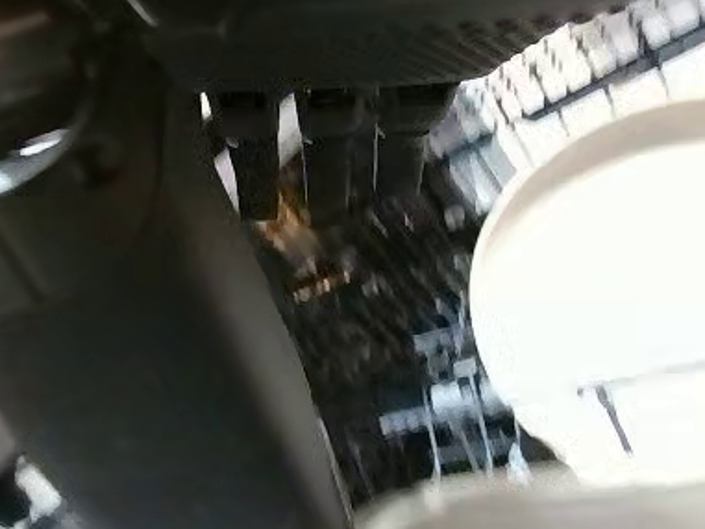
Distance from camera: which is greater, the spot at 359,117 or the spot at 626,502? Answer in a sentence.
=> My answer is the spot at 626,502.
What distance separates the spot at 561,215 from the camera? Tell me briefly.
=> Close to 344 mm.
Checking: how far is the spot at 215,494 from my camera right now? Answer in a sentence.
=> Its depth is about 79 mm.
From where the camera sits, does the spot at 417,139 lie nearer than the spot at 232,332?
=> No.
how far away is the spot at 567,352 from the camera in this shot
Tell me briefly.
=> Roughly 322 mm.
Distance between the spot at 215,494 and the spot at 417,139 please
Tell me briefly.
=> Estimated: 95 mm.
Checking: how far is the spot at 561,215 from the spot at 626,502? Tell me briefly.
=> ~196 mm
